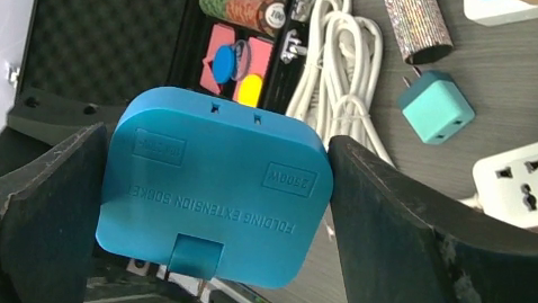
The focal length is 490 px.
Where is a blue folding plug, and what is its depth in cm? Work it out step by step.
Position in the image: (432, 103)
Endpoints: (414, 80), (454, 133)
Span in the image = √((454 - 414)² + (133 - 80)²) = 66 px
Real span ≈ 5.0 cm
Depth = focal length · real span / span in the image = 490 · 5.0 / 66 = 37.1 cm
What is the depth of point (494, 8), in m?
0.34
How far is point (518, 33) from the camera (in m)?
0.35
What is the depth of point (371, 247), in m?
0.10
